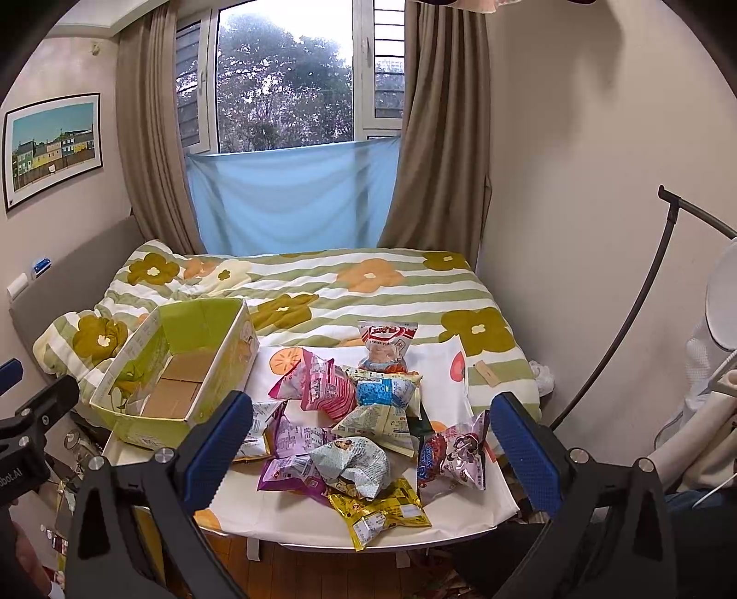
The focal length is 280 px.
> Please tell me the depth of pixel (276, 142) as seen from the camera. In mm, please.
1395 millimeters or so.
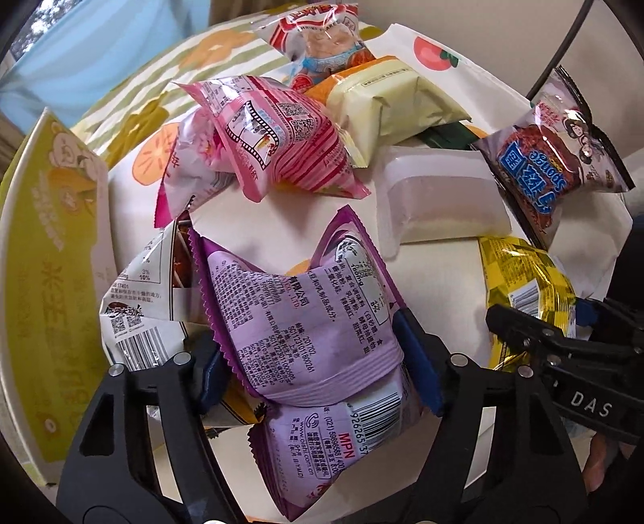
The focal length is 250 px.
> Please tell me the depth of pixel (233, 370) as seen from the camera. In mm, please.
80 millimeters or so.
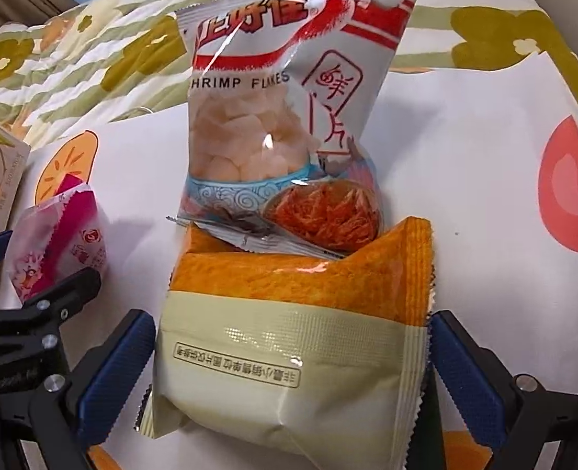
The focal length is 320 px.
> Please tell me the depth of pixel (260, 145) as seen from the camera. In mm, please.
112 millimeters or so.
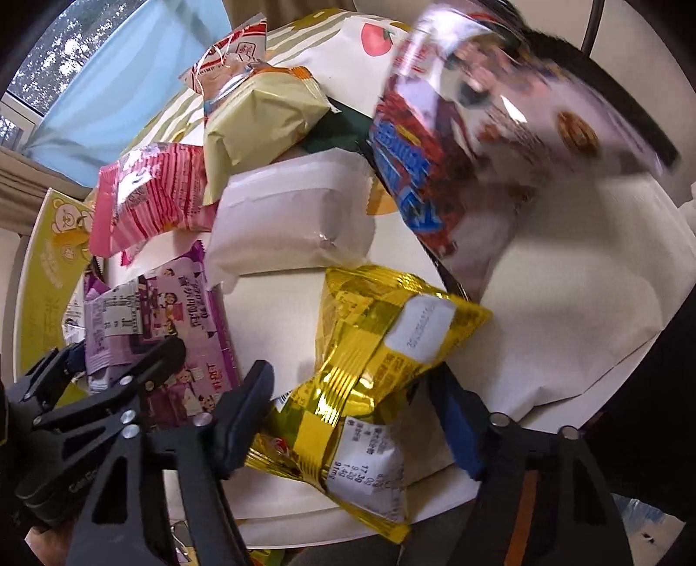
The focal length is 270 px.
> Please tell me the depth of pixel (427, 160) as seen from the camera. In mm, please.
76 millimeters or so.
